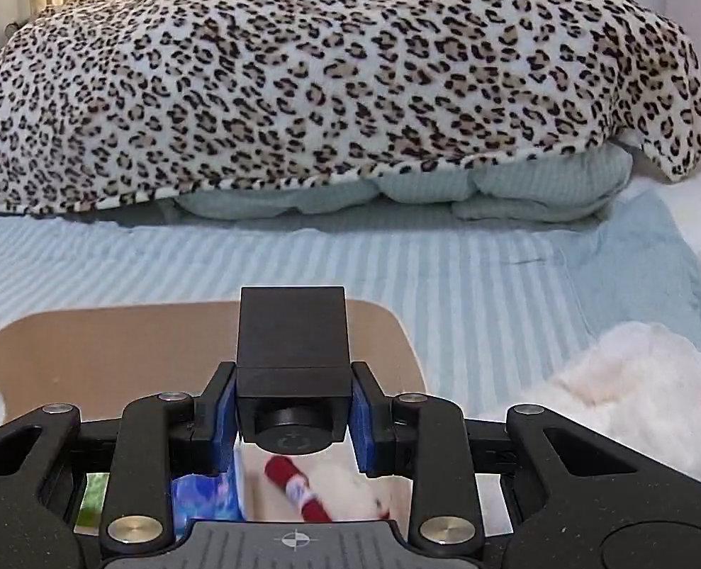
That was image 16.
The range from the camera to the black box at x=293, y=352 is 121 mm.
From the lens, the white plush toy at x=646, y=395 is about 233 mm away.
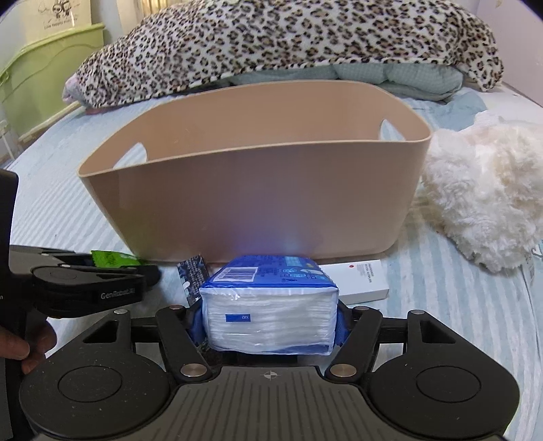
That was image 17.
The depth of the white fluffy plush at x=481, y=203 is 168 mm.
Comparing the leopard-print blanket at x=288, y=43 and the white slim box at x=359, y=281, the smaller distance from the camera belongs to the white slim box.
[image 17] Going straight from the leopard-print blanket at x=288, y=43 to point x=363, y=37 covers 190 mm.
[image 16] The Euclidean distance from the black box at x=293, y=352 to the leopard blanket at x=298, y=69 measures 593 mm.
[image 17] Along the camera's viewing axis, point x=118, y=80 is 631 mm out.
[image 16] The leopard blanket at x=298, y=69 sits 636 mm from the camera.
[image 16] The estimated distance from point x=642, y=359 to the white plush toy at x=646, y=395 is 60 mm.
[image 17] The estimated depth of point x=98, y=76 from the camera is 618 mm.
